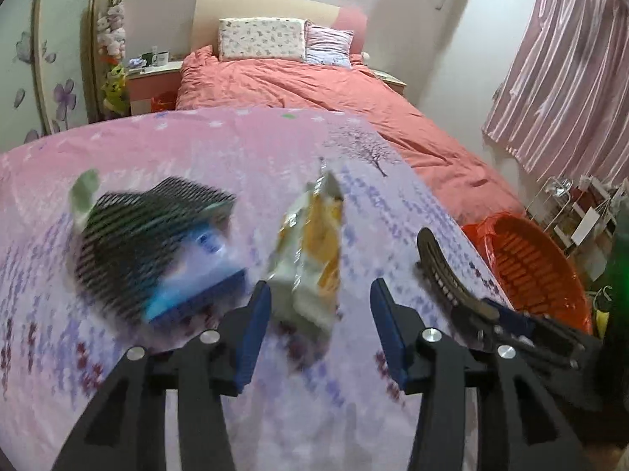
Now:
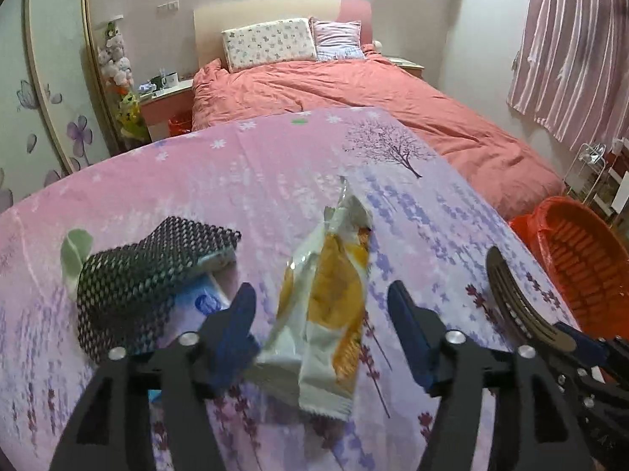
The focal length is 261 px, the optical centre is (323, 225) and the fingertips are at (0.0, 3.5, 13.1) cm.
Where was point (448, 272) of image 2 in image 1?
[401, 249]
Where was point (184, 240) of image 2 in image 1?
[189, 193]
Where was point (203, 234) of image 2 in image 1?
[205, 191]
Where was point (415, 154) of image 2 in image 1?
[384, 157]
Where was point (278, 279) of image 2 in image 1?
[267, 232]
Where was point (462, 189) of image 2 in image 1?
[421, 191]
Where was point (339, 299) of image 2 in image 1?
[323, 240]
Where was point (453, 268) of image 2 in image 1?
[405, 246]
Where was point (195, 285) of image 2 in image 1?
[199, 227]
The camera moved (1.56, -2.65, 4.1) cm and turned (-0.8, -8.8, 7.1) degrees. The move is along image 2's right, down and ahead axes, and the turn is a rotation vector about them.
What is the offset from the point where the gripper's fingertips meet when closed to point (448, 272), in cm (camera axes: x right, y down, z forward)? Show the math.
Same point in image 1: (401, 249)
Lens distortion: too large to triangulate
Estimated depth ≈ 17.0 cm
Right of the camera ≈ 9.0 cm
Down from the camera ≈ 3.4 cm
From the fingertips = (right, down, depth) - fingertips = (9.0, 3.4, 17.0) - (0.0, 3.5, 13.1) = (9.0, -0.1, 3.9) cm
Would closing now pinch that exact spot? no
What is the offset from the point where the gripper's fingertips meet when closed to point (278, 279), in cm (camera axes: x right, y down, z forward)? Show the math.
Same point in image 1: (267, 232)
Lens distortion: small
With the camera's turn undone = (267, 232) rotated by (0.8, 8.8, -7.1) degrees = (309, 233)
Parallax in y = 233 - 279 = -46 px
Pixels from centre = 233 - 225 = 8 px
Depth = (focal length · move down - pixels from centre · move ahead) / parallax = (261 · (-2.65) - 8 · 4.1) / (-46) = (-691.65 - 32.8) / (-46) = -724.45 / (-46) = 15.7 cm
Right of the camera = (x - centre x) · depth / focal length = (278 - 323) · 15.7 / 261 = -2.7 cm
Down from the camera = (y - centre y) · depth / focal length = (279 - 225) · 15.7 / 261 = 3.2 cm
From the fingertips = (right, down, depth) - fingertips = (-2.7, 3.2, 15.7) - (0.0, 3.5, 13.1) = (-2.7, -0.3, 2.6) cm
Would closing now pinch that exact spot? no
